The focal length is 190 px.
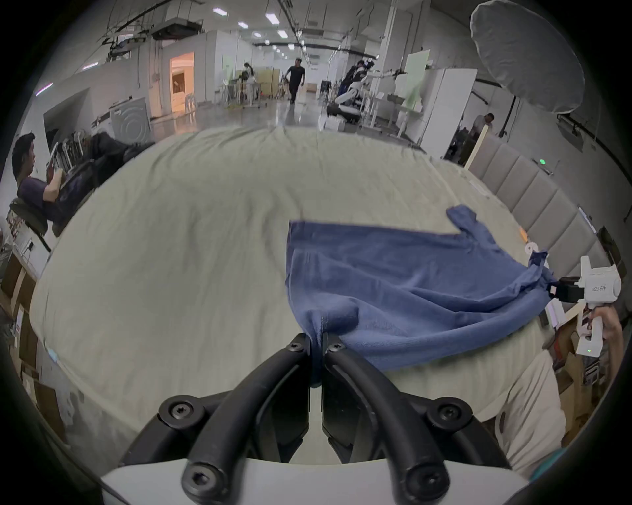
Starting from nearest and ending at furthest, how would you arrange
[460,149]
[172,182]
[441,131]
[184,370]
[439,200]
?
[184,370] → [172,182] → [439,200] → [441,131] → [460,149]

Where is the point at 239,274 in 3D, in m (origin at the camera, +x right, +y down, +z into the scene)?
(-0.111, 0.031, 0.254)

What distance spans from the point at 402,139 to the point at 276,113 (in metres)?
2.76

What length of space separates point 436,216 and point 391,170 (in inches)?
9.72

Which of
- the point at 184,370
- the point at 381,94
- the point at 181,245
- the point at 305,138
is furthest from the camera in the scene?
the point at 381,94

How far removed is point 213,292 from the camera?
9.02 inches

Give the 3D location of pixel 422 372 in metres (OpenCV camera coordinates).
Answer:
(0.142, 0.159, 0.192)

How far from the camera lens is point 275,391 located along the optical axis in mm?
59

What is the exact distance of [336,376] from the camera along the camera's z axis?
74 millimetres

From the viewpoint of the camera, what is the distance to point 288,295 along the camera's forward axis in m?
0.24

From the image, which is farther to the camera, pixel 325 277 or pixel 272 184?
pixel 272 184

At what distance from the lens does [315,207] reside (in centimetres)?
37.5

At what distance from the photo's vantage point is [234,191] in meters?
0.38

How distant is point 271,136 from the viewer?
673 millimetres

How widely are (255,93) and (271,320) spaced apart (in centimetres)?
652.7

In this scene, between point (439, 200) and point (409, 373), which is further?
point (439, 200)

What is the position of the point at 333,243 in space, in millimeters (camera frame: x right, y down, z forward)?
(29, -16, 314)

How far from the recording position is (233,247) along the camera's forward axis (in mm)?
283

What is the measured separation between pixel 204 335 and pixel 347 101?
4394mm

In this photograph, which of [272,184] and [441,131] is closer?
[272,184]

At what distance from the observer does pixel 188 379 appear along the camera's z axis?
5.97 inches

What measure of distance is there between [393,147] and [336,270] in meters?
0.89

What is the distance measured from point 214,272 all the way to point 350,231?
0.784 feet
